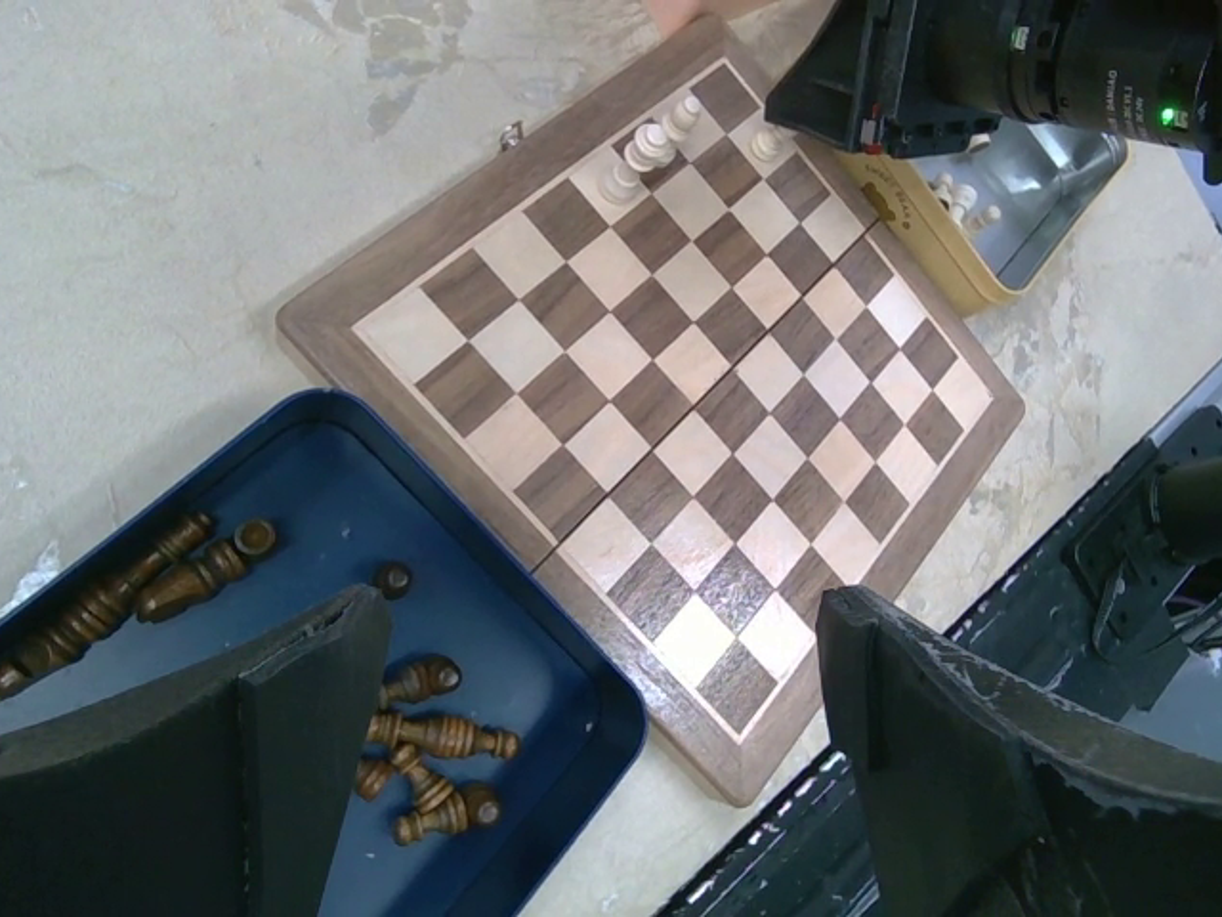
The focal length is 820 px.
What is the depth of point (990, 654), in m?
0.46
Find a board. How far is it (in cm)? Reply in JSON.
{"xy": [680, 373], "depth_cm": 38.6}
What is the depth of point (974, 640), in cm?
46.1
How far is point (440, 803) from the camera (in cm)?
31.7
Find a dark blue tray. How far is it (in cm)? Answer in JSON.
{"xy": [319, 472], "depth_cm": 33.0}
